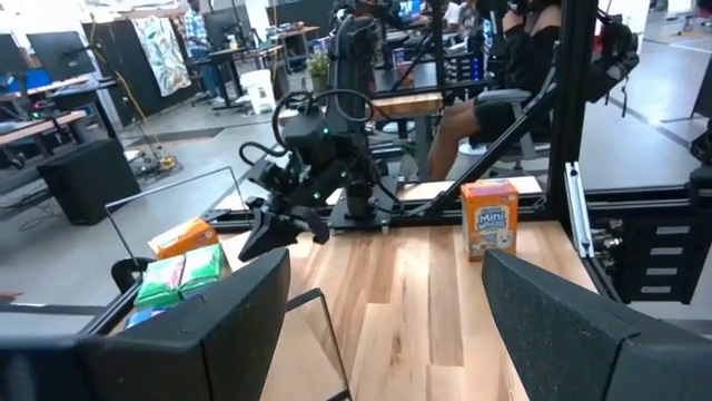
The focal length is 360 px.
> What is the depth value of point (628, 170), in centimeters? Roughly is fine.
254cm
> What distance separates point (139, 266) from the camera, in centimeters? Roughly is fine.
67cm
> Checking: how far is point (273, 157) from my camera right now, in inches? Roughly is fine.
21in
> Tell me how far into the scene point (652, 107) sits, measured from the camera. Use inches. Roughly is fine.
139in
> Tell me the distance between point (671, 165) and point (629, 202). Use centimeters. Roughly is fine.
257cm
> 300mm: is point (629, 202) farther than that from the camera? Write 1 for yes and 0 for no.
1
